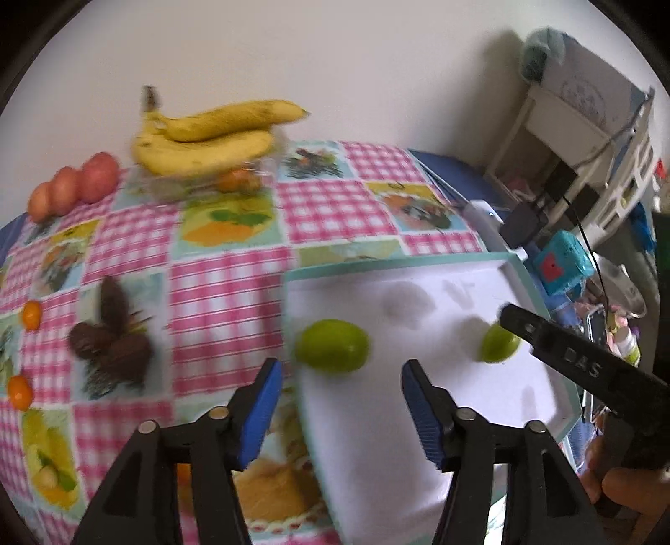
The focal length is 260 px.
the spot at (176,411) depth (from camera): 15 centimeters
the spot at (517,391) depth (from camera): 21 centimeters
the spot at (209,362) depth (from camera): 18 centimeters
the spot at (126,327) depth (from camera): 17 centimeters
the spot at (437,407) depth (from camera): 8 centimeters
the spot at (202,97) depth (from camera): 26 centimeters
